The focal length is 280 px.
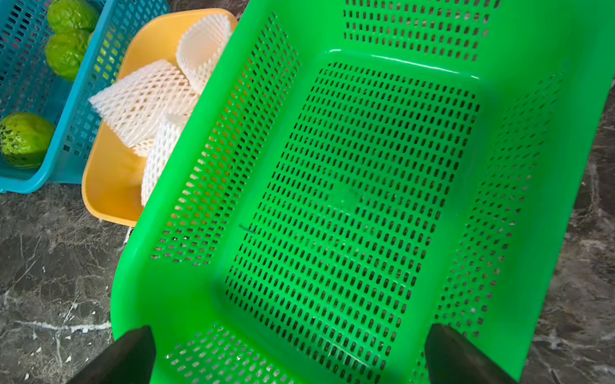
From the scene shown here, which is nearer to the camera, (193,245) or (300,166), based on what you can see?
(193,245)

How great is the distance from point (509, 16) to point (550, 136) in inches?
4.41

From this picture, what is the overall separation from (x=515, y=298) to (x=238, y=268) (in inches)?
9.16

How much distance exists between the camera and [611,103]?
0.859 ft

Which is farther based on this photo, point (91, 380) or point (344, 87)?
point (344, 87)

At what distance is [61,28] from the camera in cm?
39.3

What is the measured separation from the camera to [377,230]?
0.898ft

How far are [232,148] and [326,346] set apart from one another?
0.19 metres

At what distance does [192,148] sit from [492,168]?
25.1 cm

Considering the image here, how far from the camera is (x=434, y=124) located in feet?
0.93

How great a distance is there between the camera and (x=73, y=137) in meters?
0.29

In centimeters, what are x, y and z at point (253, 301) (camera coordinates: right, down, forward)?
(-5.6, 10.4, 28.9)

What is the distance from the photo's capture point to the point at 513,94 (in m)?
0.26

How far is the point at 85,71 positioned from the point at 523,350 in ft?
1.39

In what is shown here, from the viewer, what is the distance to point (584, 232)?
0.24 metres

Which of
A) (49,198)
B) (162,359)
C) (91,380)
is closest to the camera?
(91,380)

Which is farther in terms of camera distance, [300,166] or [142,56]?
[142,56]

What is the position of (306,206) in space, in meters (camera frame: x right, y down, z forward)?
(-0.002, 0.014, 0.296)

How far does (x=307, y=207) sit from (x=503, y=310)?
0.17 meters

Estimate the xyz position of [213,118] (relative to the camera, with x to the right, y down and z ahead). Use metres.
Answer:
(-0.083, -0.061, 0.241)

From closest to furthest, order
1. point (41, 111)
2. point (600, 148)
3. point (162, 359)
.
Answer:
point (162, 359) < point (600, 148) < point (41, 111)

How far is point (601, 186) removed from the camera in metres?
0.25

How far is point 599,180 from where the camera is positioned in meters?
0.25
